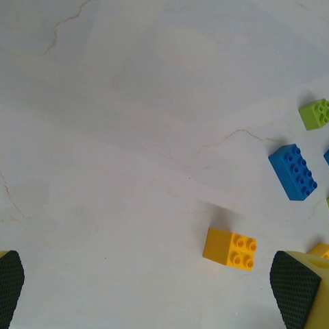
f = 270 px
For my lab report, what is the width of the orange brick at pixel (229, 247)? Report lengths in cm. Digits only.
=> 3.1
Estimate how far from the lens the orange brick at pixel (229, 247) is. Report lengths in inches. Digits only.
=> 9.9
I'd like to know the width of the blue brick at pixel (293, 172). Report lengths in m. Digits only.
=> 0.036
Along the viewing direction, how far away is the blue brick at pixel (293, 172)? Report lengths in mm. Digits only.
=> 318
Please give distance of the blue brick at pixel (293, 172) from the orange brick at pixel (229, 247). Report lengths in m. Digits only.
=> 0.136
